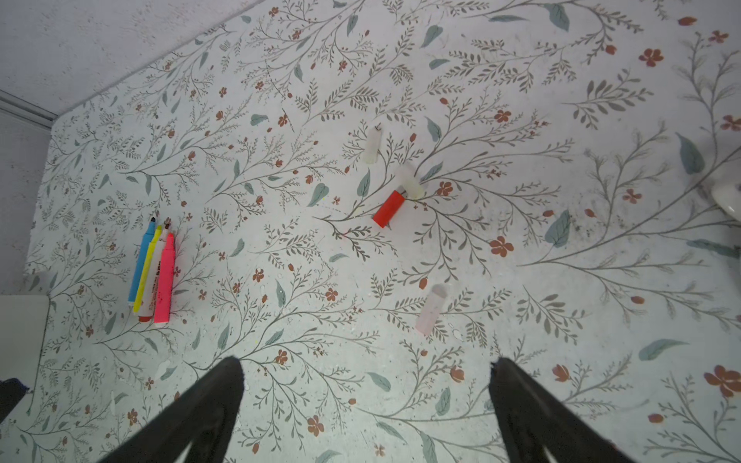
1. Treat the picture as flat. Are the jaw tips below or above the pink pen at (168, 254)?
below
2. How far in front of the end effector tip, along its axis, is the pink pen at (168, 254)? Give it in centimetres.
25.6
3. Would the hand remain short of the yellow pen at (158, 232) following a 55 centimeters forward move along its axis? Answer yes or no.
no
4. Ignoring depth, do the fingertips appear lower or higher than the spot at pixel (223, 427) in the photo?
higher
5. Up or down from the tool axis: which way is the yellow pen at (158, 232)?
down
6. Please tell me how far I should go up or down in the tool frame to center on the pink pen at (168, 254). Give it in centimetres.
down: 11.6
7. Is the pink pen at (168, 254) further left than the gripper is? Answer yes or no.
yes
